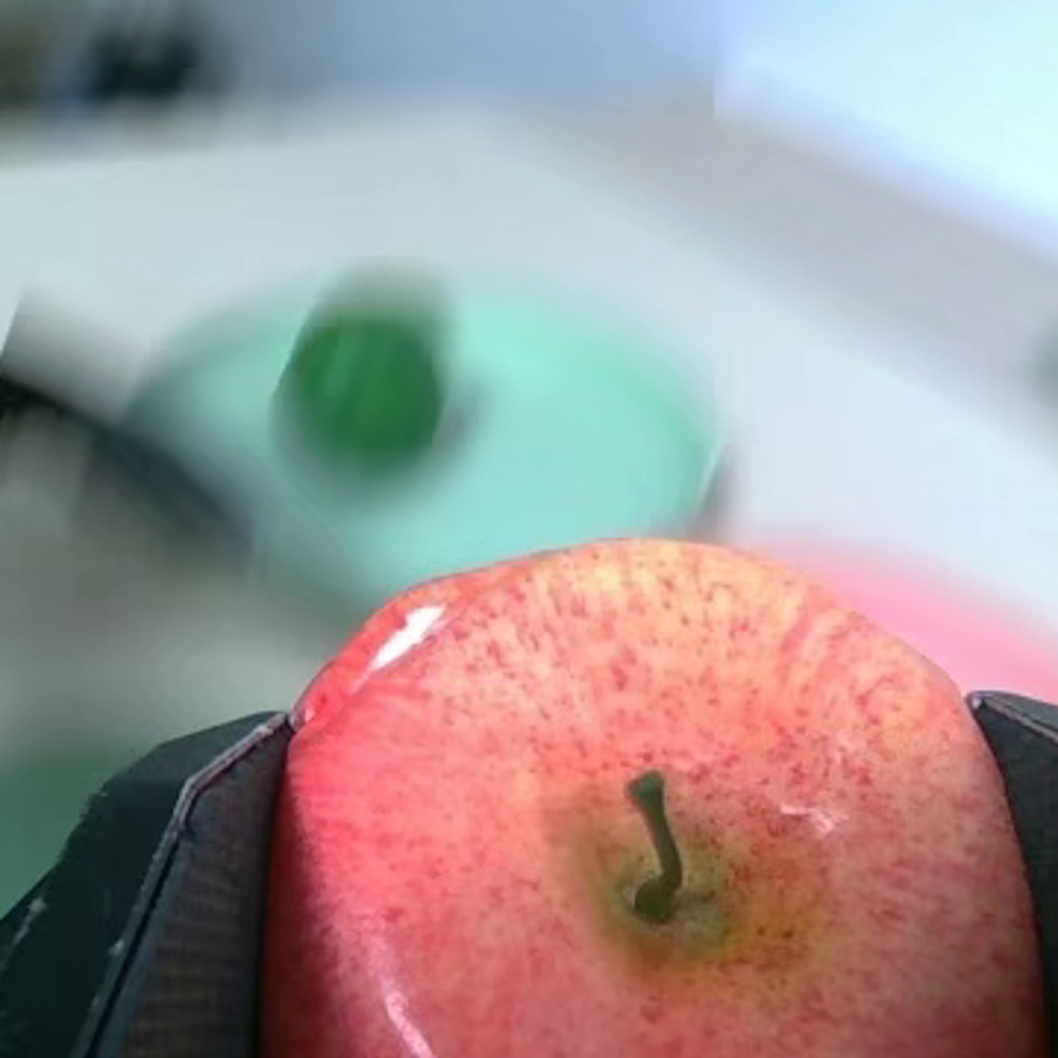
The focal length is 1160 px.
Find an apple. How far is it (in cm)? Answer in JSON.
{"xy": [653, 1053], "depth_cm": 7.6}
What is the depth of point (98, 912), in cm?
6.6
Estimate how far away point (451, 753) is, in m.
0.09
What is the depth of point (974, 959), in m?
0.08
